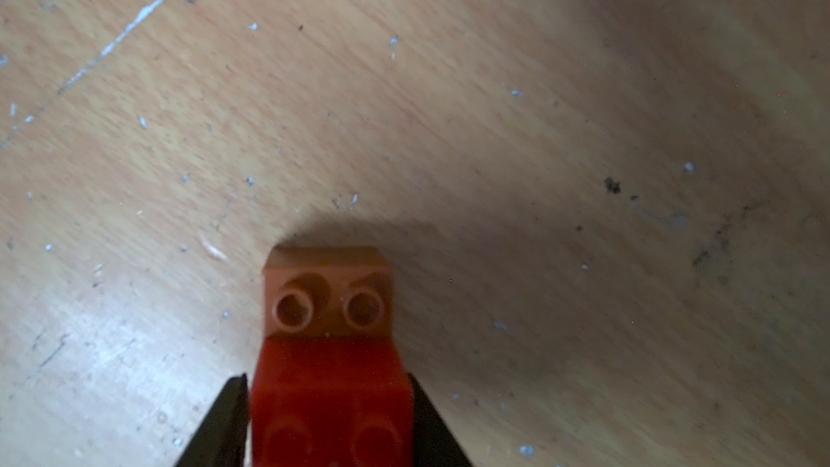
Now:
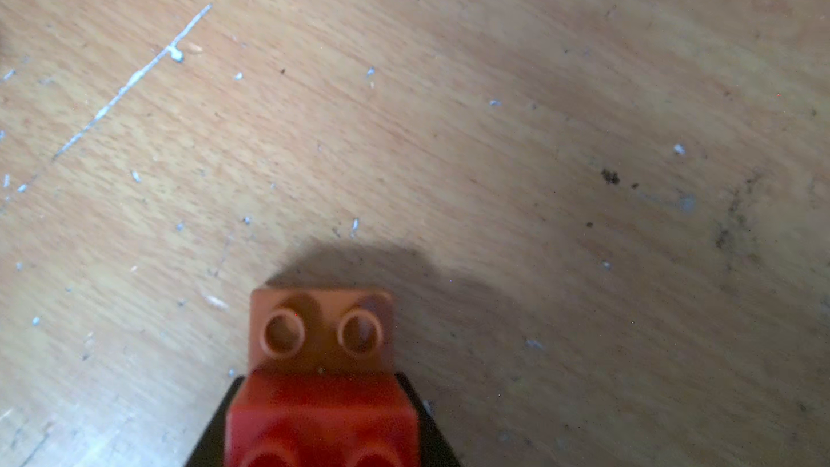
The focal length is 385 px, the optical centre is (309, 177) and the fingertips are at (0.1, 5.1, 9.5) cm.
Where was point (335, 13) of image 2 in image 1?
out of view
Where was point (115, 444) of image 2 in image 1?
[122, 358]
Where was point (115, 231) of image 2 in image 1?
[122, 175]
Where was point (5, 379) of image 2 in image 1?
[23, 294]
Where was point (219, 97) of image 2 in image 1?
[231, 48]
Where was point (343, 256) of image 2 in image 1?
[339, 227]
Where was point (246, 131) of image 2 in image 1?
[256, 90]
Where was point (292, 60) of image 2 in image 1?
[312, 16]
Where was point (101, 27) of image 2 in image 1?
out of view
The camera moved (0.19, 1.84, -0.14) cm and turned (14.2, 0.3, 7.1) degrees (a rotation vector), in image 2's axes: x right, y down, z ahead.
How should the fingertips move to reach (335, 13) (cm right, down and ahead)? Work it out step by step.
Match in image 1: out of view, so can't triangulate
Depth by eye ~ 11.7 cm
Right of the camera ~ 0.8 cm
Down from the camera ~ -4.6 cm
Offset = (right, down, depth) - fingertips = (0.8, -4.6, 11.7) - (0.1, 5.1, 9.5) = (0.7, -9.7, 2.2) cm
Between the fingers? no
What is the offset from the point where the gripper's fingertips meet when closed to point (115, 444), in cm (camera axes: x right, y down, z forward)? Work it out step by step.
Match in image 1: (122, 358)
Lens distortion: small
Without the rotation = (122, 358) rotated by (-14.2, -0.3, -7.1) degrees = (120, 522)
Parallax in y = 522 - 444 = 78 px
Pixels from centre = 522 - 177 = 345 px
Depth = (focal length * move down - pixels from centre * move ahead) / parallax = (385 * 1.84 - 345 * (-0.14)) / 78 = (708.4 - (-48.3)) / 78 = 756.7 / 78 = 9.7 cm
Right of the camera ~ -4.9 cm
Down from the camera ~ 6.3 cm
Offset = (right, down, depth) - fingertips = (-4.9, 6.3, 9.7) - (0.1, 5.1, 9.5) = (-5.0, 1.2, 0.2) cm
Between the fingers? maybe
